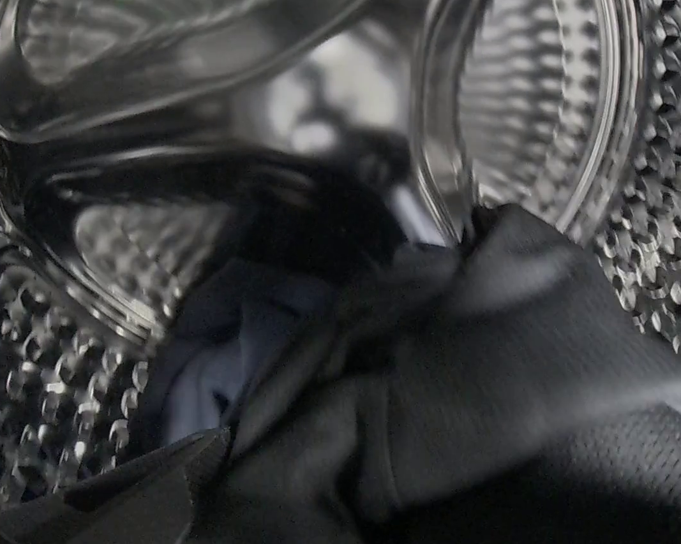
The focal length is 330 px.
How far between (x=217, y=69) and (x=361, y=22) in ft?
0.262

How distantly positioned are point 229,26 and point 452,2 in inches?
4.78

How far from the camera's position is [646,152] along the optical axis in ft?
0.650

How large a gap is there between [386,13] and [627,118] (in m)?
0.232

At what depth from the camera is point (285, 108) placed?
6.69 inches

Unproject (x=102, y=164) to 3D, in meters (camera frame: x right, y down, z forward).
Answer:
(-0.155, -0.068, 0.185)

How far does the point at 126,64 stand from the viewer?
15.2cm

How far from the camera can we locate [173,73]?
0.509ft

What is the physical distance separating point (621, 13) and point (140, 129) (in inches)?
14.21

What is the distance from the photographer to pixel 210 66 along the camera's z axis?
15.4 cm

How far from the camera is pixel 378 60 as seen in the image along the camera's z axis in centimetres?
15.5

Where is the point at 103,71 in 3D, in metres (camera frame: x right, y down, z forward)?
(-0.141, -0.114, 0.152)

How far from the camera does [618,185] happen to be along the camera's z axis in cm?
22.9

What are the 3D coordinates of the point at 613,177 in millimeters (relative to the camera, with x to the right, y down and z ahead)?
(244, -86, 231)

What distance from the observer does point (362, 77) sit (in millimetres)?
159

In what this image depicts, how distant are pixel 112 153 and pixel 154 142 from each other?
0.032 meters

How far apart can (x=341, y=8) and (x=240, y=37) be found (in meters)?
0.054

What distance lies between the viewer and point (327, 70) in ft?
0.519
